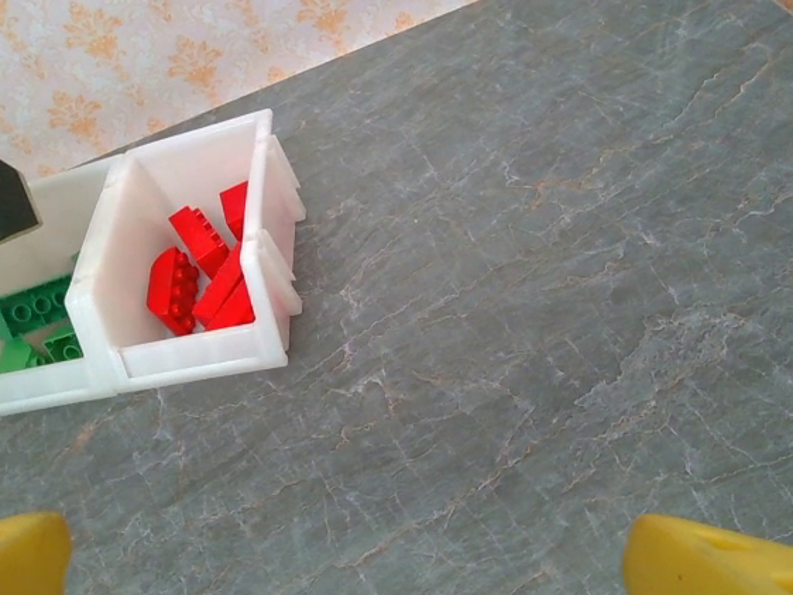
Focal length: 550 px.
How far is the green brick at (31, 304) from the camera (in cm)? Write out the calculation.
True span ≈ 3.0 cm
Edge pixels: (27, 290), (39, 327)
Span in pixels = √((39 − 27)² + (327 − 290)²) = 39 px
Depth = focal length × true span ÷ span in pixels = 550 × 3.0 ÷ 39 = 42.3 cm
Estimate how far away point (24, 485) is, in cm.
37.6
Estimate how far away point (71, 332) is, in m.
0.405
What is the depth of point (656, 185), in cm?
34.5
